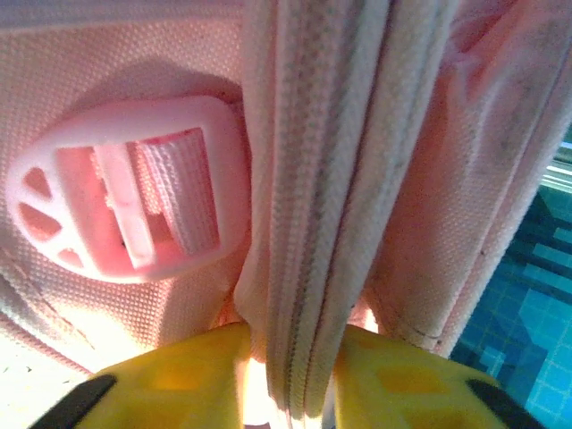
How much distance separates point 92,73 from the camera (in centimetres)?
6.3

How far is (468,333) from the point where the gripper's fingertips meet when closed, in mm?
689

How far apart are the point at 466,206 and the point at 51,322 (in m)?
0.099

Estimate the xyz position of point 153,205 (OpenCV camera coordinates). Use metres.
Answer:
(-0.028, -0.002, 0.074)

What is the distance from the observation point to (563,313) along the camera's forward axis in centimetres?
60.9

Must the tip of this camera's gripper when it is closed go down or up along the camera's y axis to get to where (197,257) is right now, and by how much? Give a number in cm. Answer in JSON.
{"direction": "up", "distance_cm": 2.4}

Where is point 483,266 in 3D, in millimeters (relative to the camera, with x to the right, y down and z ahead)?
(44, 12, 77)

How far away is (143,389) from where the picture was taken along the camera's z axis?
6.1 cm

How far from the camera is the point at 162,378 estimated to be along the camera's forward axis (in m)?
0.066

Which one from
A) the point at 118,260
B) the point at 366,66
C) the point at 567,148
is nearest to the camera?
the point at 366,66

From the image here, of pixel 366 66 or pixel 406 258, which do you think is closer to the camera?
pixel 366 66

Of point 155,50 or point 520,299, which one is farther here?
point 520,299

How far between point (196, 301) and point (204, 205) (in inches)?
1.04

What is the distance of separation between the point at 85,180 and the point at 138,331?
39 mm

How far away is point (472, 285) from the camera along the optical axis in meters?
0.080

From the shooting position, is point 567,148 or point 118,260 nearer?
point 118,260

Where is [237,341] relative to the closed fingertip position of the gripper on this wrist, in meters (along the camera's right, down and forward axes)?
(-0.012, -0.006, -0.015)

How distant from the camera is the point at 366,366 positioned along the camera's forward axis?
68mm

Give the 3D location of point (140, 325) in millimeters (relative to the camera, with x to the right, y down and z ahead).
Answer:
(-36, 27, 85)

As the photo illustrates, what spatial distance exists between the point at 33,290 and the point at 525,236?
30.68 inches

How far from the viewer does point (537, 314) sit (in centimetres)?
62.3

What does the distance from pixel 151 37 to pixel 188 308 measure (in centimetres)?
6.0

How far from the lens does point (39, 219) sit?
0.235ft

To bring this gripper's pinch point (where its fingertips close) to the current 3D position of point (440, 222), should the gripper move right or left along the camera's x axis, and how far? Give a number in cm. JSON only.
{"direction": "right", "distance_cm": 3.2}

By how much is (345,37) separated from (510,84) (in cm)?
3.4

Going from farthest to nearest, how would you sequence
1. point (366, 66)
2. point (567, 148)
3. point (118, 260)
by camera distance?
point (567, 148) → point (118, 260) → point (366, 66)

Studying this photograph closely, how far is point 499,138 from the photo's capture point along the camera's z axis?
65 mm
